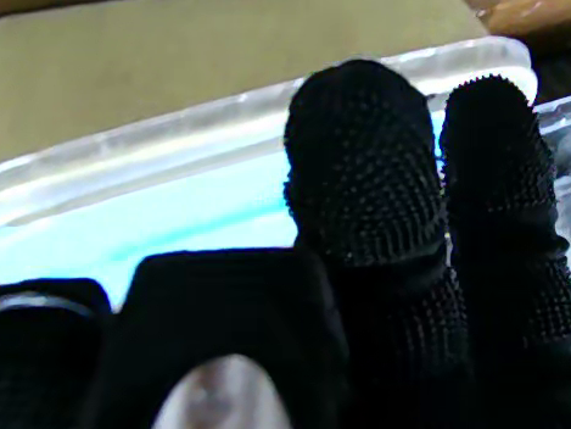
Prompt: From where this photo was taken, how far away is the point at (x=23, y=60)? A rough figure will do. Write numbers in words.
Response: Fifteen centimetres

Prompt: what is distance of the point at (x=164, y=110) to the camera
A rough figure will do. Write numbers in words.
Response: Fourteen centimetres

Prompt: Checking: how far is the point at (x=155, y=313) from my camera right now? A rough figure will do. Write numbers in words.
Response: Six centimetres

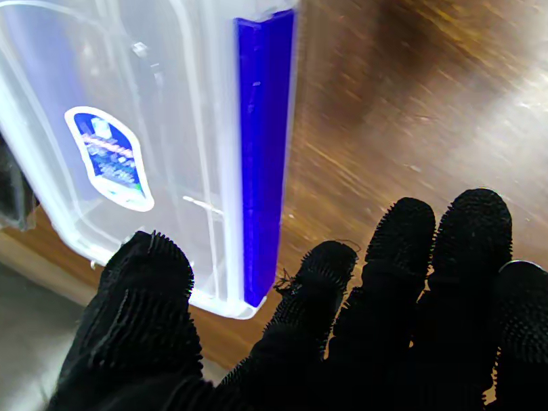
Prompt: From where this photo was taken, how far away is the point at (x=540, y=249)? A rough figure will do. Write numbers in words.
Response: Eighteen centimetres

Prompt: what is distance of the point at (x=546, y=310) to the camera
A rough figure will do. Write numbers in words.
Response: Eight centimetres

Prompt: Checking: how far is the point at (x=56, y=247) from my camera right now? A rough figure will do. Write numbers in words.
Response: Forty-seven centimetres

